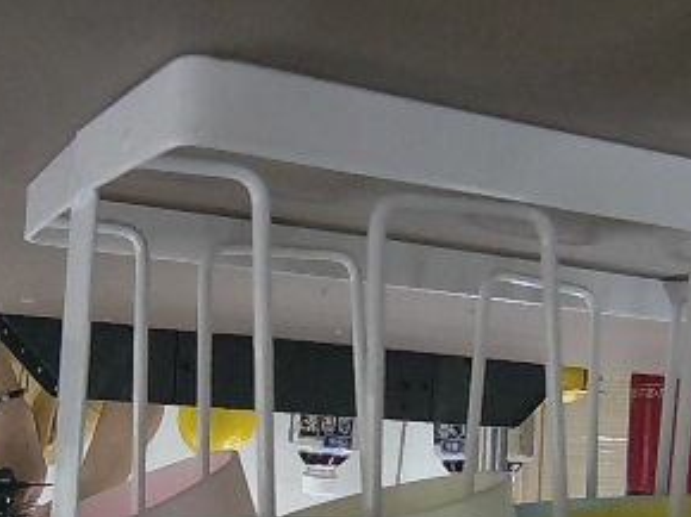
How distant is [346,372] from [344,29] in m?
0.558

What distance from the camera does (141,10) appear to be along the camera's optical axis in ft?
0.537

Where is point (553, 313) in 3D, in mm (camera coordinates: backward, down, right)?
(-235, 12, 44)

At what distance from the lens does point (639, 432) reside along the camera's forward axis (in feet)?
2.907

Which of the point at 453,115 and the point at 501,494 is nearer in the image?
the point at 453,115

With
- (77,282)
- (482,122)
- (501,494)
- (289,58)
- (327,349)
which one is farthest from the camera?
(327,349)

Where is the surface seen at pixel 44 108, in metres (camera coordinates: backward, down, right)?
(-0.217, -0.029, -0.058)

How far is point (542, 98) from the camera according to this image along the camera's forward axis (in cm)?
19.4

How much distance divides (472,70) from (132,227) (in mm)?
123

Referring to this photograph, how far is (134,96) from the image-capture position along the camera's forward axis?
199mm

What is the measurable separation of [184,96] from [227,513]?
0.118 meters

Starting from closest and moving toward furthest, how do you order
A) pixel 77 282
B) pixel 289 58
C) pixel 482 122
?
pixel 289 58, pixel 482 122, pixel 77 282

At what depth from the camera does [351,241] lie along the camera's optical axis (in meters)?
0.332

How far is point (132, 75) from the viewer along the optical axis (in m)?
0.194

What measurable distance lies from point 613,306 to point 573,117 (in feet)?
0.598

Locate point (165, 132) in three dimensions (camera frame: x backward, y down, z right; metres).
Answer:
(-0.182, -0.020, -0.029)

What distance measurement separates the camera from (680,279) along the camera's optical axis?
1.268ft

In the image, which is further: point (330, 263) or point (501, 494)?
point (330, 263)

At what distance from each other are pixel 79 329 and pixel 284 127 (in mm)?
71

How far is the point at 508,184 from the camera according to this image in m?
0.203

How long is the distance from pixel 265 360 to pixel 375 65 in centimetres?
5.8

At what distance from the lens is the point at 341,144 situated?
0.189m

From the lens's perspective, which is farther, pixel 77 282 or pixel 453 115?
pixel 77 282
